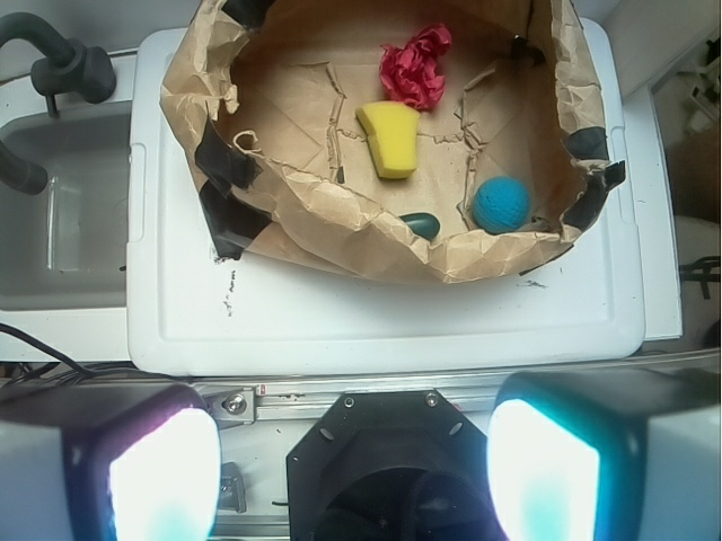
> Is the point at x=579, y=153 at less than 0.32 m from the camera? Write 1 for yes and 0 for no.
1
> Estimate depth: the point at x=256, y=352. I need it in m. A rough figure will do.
Around 0.29 m
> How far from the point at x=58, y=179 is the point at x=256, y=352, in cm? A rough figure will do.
Around 24 cm
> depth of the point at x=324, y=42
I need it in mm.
Around 305 mm
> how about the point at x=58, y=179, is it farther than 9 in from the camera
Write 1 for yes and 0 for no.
1
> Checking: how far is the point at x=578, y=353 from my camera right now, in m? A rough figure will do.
Around 0.28 m
